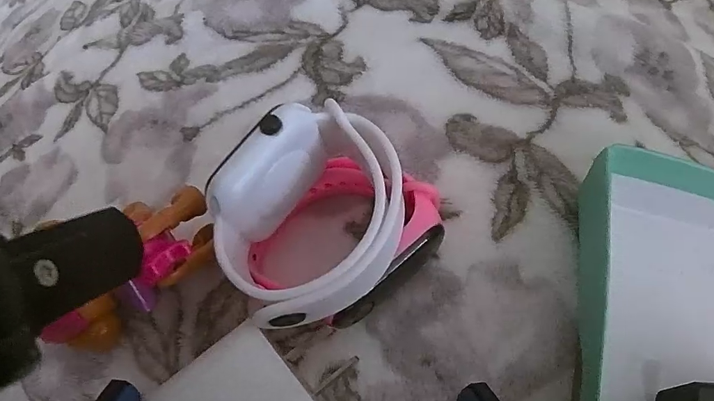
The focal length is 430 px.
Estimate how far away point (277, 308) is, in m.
0.10
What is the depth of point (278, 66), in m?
0.18
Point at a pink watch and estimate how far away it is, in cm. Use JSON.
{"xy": [342, 178], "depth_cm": 13.5}
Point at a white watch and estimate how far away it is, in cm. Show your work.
Pixel: (277, 162)
Edge pixels: (214, 227), (403, 195)
Size in pixels = sqrt((403 - 214)^2 + (227 - 195)^2) = 192 px
Actual size ≈ 4.9 cm
Depth = focal length * actual size / size in pixels = 430 * 4.9 / 192 = 11.0 cm
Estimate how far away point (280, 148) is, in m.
0.11
